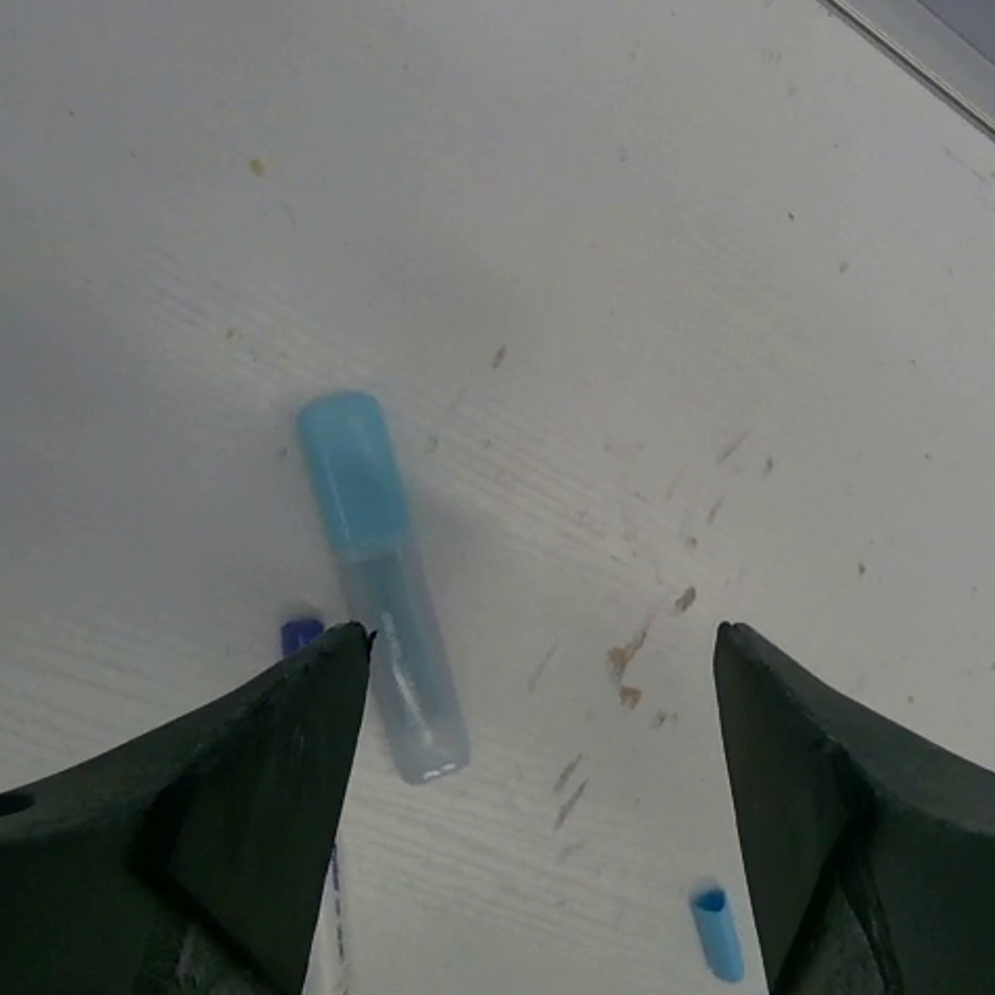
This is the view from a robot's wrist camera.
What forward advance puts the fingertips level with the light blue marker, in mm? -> 58
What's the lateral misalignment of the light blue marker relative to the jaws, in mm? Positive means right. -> -51
